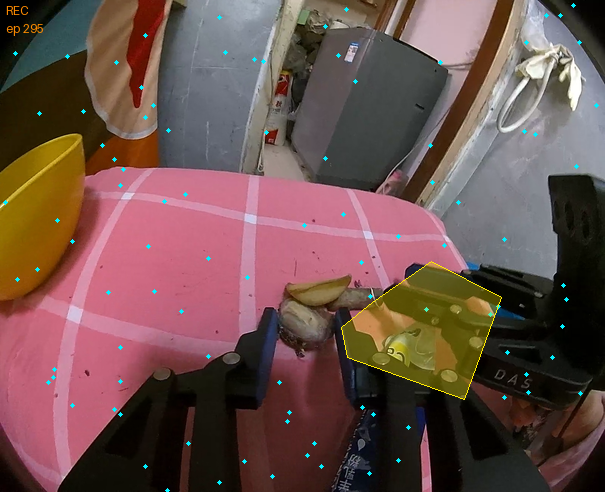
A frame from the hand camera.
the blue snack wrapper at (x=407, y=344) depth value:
128 millimeters
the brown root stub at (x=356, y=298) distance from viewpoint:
146 millimeters
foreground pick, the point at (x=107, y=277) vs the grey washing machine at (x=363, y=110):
the point at (x=107, y=277)
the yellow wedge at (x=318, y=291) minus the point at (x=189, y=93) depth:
-252 millimeters
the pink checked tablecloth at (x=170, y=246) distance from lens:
134 millimeters
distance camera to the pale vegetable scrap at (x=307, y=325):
117 millimeters
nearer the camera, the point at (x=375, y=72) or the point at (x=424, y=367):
the point at (x=424, y=367)
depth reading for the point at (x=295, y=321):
118 millimeters
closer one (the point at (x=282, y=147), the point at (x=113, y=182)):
the point at (x=113, y=182)
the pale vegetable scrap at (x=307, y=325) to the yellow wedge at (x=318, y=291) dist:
22 millimeters
